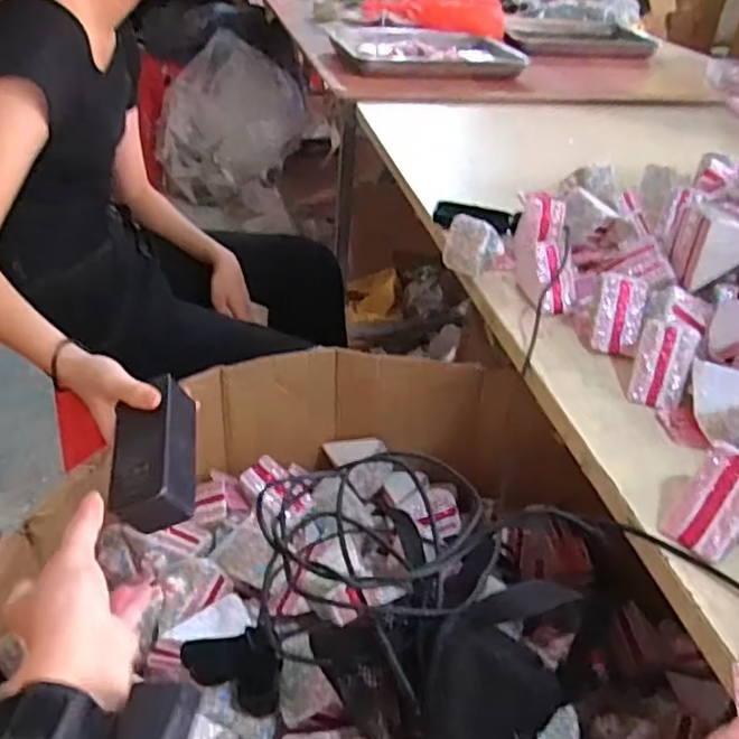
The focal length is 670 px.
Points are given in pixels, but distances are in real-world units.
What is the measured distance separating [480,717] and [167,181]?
2.468m

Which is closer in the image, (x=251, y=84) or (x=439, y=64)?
(x=439, y=64)

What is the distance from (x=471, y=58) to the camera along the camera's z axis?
5.128 ft

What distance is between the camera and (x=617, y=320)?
28.85 inches

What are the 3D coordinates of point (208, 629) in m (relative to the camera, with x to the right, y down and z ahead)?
(-0.148, 0.239, 0.616)

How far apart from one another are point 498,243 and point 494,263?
26mm

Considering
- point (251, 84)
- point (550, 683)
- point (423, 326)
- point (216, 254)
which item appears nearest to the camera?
point (550, 683)

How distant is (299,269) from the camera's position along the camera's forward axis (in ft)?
4.546

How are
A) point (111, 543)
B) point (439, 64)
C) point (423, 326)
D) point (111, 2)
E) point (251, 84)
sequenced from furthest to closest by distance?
1. point (251, 84)
2. point (423, 326)
3. point (439, 64)
4. point (111, 2)
5. point (111, 543)

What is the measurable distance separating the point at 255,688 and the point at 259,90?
2.410 metres

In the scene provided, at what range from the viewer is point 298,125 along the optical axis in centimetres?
272.8

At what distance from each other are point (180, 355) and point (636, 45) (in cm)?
153.4

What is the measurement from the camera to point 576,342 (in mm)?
753

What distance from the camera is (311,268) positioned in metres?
1.385

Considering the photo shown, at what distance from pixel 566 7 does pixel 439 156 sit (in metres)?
1.216

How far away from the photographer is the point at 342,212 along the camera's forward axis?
1.559m

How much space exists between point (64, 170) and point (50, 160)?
21mm

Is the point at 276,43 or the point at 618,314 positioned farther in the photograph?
the point at 276,43

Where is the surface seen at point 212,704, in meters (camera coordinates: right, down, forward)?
(-0.131, 0.279, 0.556)

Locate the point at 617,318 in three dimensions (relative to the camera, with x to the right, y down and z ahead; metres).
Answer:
(0.272, -0.056, 0.733)

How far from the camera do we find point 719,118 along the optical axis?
1.474m

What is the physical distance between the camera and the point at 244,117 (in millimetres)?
2534

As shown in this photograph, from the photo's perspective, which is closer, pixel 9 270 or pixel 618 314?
pixel 618 314
